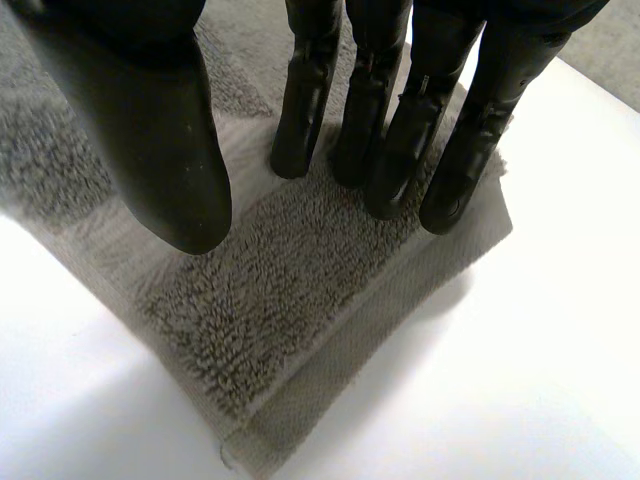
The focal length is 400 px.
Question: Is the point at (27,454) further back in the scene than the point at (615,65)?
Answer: Nope

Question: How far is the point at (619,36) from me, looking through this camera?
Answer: 52.0 centimetres

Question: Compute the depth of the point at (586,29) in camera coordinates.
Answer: 54.1 centimetres

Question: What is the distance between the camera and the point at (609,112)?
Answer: 48.6 centimetres

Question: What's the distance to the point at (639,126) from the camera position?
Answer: 48.7 centimetres

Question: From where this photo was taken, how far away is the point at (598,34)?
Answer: 53.4 centimetres

